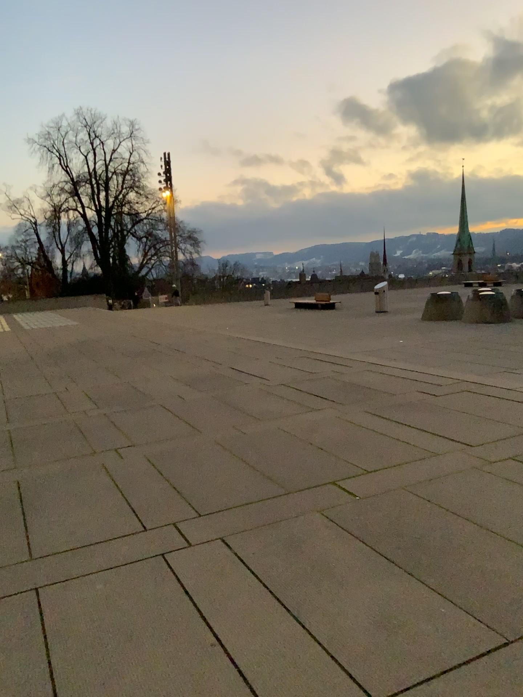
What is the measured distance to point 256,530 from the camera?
3850 mm

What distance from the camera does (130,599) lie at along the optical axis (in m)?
3.13

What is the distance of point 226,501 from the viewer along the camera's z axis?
172 inches

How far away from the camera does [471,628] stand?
271cm

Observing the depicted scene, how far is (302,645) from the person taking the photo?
2668mm

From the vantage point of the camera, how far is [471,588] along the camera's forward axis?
303 centimetres

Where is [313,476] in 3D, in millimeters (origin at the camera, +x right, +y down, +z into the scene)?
(434, 1111, 4746)

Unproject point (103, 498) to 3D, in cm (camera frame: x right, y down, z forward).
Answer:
(-123, 123, 454)

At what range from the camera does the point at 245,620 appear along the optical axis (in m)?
2.88

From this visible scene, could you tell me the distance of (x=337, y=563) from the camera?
336 cm

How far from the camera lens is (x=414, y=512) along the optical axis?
3959 millimetres

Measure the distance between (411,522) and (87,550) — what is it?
2.11 metres

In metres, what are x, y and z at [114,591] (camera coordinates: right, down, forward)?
(-0.81, 1.39, 3.22)

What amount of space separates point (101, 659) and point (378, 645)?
1273mm
